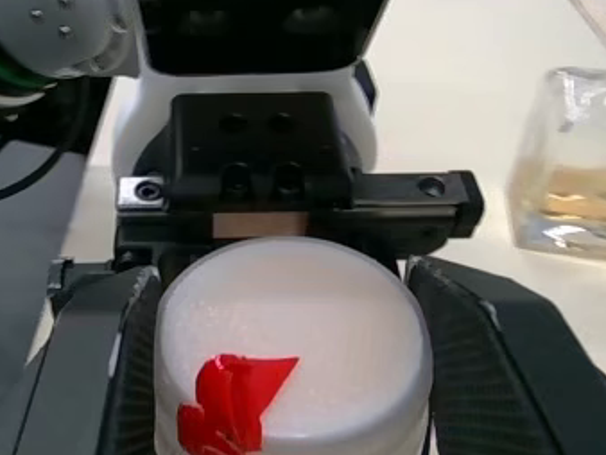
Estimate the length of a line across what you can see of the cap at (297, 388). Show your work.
Actual size: about 3.4 cm
Edges: (156, 388), (429, 388)
Size in pixels = 429 - 156 = 273 px
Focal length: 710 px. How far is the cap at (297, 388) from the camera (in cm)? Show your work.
Depth = focal length * actual size / size in pixels = 710 * 3.4 / 273 = 8.8 cm
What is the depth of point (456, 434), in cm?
8.4
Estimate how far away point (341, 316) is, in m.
0.092
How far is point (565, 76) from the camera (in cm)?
36.2
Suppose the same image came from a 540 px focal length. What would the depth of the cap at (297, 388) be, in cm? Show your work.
Depth = focal length * actual size / size in pixels = 540 * 3.4 / 273 = 6.7 cm
